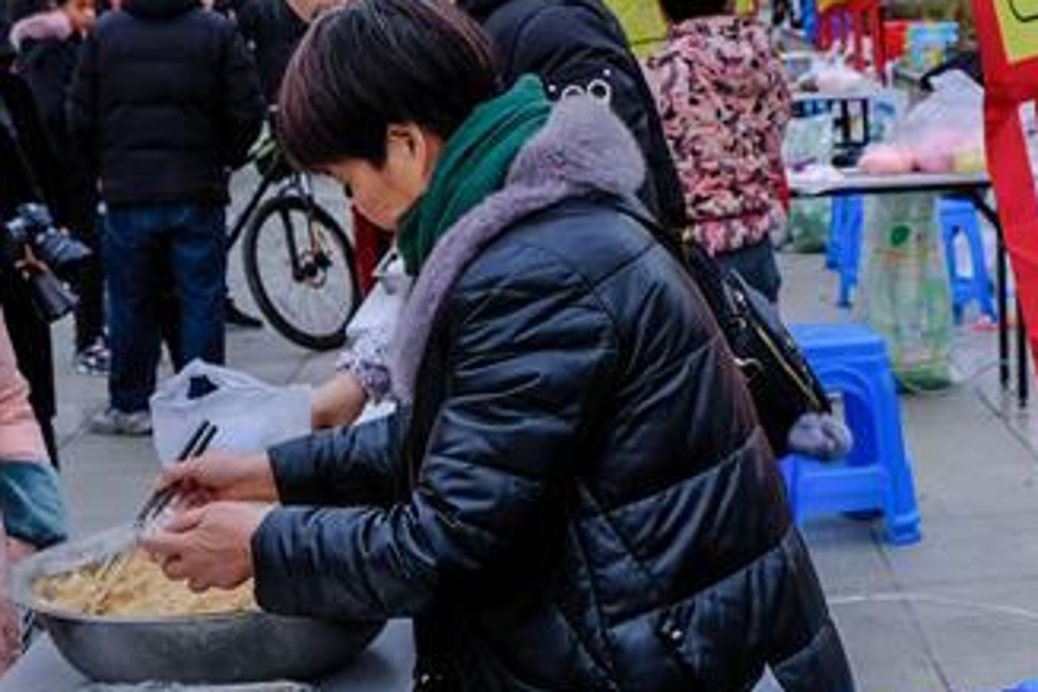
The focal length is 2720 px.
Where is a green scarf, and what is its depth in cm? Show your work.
Pixel: (471, 166)
Endpoints: (404, 255), (538, 77)
Size in the image = √((538 − 404)² + (255 − 77)²) = 223 px
Physical size ≈ 18.5 cm
Distance from the camera = focal length × physical size ÷ size in the image = 2720 × 18.5 ÷ 223 = 225.7 cm
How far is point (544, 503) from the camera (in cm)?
219.7
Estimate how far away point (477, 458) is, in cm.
214.8
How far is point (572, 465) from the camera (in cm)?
221.1
